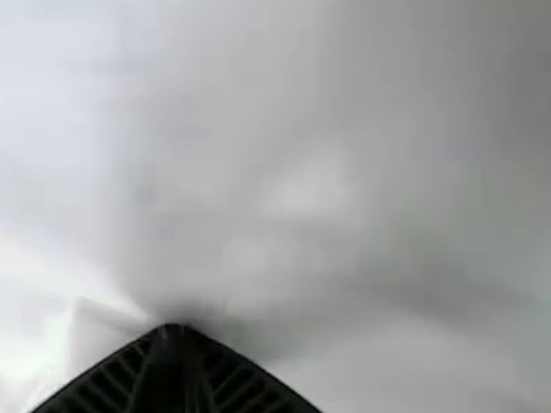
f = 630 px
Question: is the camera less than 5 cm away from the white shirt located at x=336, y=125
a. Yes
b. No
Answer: b

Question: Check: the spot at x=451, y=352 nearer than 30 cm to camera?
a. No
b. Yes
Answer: b

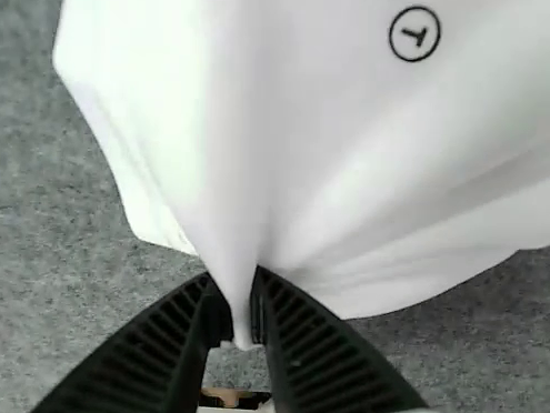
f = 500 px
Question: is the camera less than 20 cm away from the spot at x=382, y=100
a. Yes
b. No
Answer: a

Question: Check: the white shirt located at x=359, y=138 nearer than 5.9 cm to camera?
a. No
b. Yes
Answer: a

